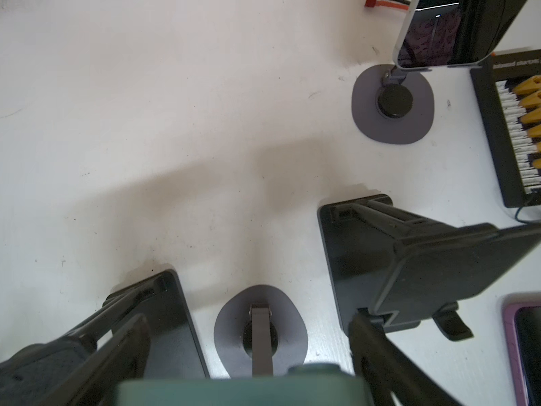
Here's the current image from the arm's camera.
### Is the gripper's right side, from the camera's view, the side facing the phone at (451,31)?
yes

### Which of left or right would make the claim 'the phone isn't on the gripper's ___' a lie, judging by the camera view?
right

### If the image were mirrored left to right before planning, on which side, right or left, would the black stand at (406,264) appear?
left

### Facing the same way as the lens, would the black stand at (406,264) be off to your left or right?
right

